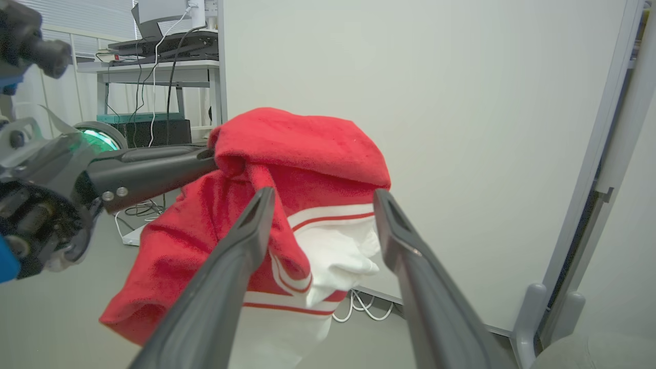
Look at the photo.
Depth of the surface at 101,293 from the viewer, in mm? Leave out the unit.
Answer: 801
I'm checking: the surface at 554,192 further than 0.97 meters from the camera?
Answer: No
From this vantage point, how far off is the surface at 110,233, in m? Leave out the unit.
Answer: 1.160
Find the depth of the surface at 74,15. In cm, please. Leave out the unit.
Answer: 166.4
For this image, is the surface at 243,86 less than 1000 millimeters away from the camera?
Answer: Yes
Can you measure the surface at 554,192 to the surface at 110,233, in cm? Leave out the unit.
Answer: 167.1
